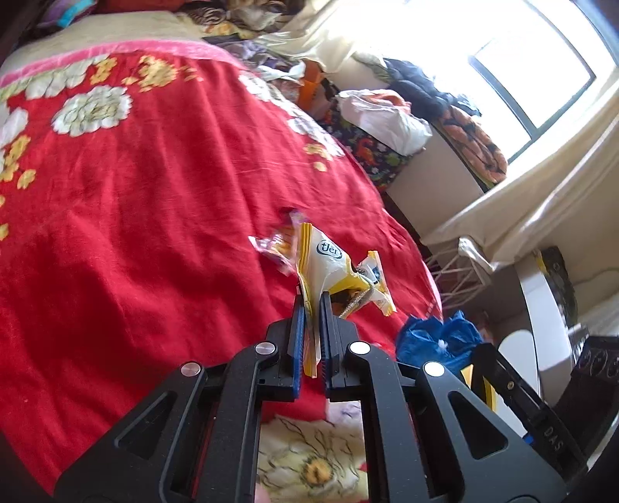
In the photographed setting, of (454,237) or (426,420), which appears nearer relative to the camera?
(426,420)

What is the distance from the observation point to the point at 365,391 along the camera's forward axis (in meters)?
0.063

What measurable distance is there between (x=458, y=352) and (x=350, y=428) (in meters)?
0.096

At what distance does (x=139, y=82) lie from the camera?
205 millimetres

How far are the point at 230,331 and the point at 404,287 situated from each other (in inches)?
10.08

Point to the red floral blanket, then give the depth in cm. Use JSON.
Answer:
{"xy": [135, 213], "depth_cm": 13.4}

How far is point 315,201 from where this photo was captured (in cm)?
27.4

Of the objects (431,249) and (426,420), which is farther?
(431,249)

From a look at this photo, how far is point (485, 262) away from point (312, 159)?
1.146 metres

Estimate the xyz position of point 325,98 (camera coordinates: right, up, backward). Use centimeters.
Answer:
(10.9, 98.1, -135.9)

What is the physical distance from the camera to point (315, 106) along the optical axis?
1410 millimetres

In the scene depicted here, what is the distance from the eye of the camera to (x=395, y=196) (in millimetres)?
1481

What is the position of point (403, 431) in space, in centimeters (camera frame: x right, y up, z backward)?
(2.2, -4.3, -4.0)

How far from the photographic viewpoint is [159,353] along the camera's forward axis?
0.321 feet

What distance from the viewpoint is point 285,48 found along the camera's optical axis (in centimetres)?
106.5

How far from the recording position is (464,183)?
117.8 centimetres

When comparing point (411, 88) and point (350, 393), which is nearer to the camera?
point (350, 393)

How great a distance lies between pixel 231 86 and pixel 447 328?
0.438 metres
